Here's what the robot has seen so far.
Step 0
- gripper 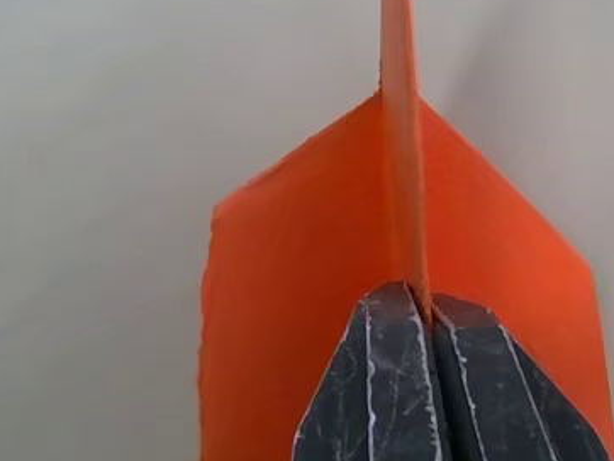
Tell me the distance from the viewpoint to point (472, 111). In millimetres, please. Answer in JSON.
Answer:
{"estimate_mm": 168}
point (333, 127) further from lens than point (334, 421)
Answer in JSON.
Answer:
{"estimate": true}
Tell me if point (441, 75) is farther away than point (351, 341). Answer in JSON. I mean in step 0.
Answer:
{"estimate": true}
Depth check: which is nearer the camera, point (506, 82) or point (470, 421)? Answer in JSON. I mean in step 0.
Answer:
{"estimate": "point (470, 421)"}
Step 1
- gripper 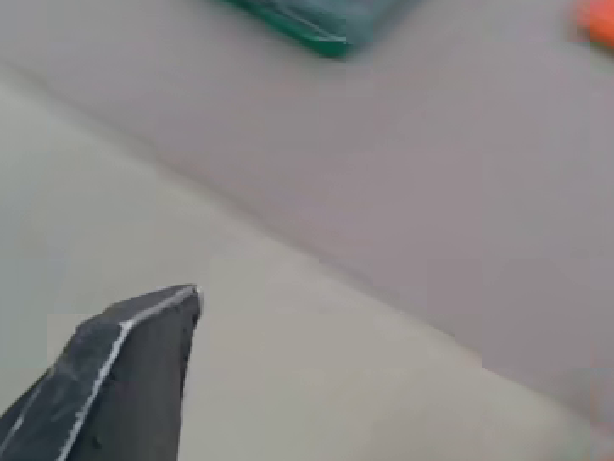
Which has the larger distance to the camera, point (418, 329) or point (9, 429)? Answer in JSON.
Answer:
{"estimate": "point (418, 329)"}
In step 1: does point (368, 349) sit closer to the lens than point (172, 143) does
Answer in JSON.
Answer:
{"estimate": true}
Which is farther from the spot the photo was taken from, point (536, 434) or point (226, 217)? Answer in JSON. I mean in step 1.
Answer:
{"estimate": "point (226, 217)"}
